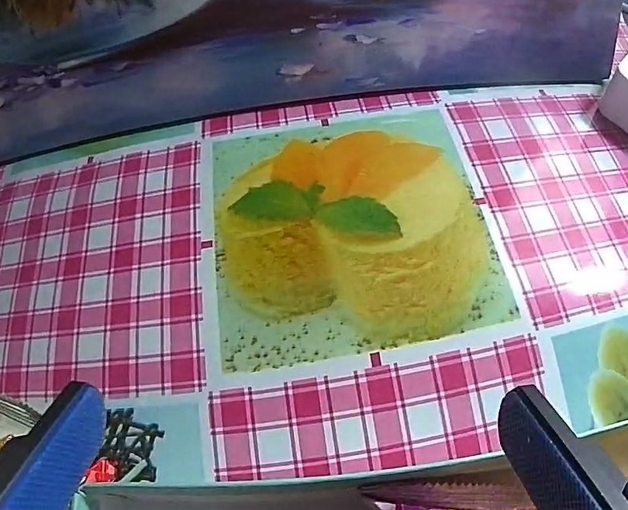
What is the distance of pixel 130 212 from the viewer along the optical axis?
0.682 ft

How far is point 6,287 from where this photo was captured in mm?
193

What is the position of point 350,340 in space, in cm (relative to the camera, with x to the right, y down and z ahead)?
(1.3, 3.1, 17.2)

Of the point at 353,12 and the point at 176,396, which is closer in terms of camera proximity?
the point at 176,396

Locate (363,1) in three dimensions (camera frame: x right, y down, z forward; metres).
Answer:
(0.024, -0.117, 0.198)

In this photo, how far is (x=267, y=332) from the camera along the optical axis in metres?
0.176

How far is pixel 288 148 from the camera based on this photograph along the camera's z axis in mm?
220

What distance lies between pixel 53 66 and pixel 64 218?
0.079 m

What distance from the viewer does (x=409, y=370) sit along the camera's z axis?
0.165m

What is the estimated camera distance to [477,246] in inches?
7.38

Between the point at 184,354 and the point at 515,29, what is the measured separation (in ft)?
0.725

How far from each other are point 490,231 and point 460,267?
0.076 feet

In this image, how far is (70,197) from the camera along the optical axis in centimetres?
21.6

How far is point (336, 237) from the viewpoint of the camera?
0.637ft

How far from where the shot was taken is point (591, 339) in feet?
0.534

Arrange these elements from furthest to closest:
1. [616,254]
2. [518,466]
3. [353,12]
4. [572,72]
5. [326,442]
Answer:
[572,72]
[353,12]
[616,254]
[326,442]
[518,466]

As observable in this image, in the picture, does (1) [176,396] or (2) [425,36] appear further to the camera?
(2) [425,36]

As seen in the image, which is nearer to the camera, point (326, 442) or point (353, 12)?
point (326, 442)

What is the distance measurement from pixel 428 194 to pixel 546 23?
12.0 centimetres

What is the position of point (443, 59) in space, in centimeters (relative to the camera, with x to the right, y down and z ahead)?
(6.6, -9.9, 22.2)

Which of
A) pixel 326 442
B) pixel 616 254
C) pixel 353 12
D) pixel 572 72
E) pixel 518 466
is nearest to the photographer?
pixel 518 466

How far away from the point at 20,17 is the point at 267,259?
0.559 feet

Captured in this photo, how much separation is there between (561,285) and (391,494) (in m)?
0.110
